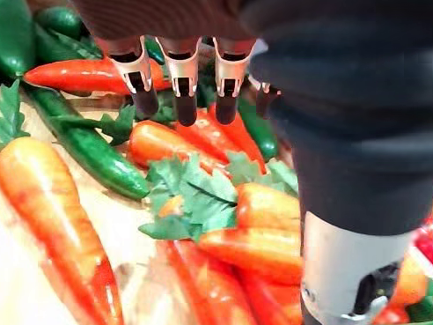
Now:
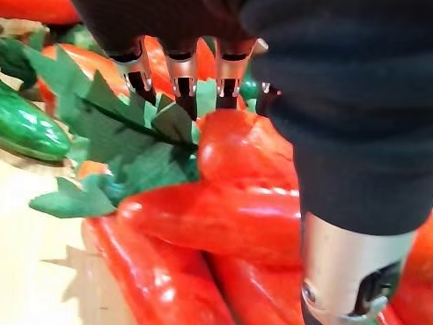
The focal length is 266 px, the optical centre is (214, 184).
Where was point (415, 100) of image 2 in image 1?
on the gripper
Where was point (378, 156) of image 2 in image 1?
on the gripper
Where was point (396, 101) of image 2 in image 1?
on the gripper
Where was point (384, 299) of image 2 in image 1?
on the gripper
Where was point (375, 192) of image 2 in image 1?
on the gripper
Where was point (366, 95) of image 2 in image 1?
on the gripper
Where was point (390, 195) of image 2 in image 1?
on the gripper
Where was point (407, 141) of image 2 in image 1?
on the gripper
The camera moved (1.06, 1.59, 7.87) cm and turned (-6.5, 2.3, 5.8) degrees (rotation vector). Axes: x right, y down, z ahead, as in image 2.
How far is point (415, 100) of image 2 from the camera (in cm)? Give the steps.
In image 1: it moves with the camera, so can't triangulate
Estimated depth: about 4.4 cm
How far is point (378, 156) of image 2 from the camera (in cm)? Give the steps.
In image 1: it moves with the camera, so can't triangulate
Estimated depth: about 5.0 cm
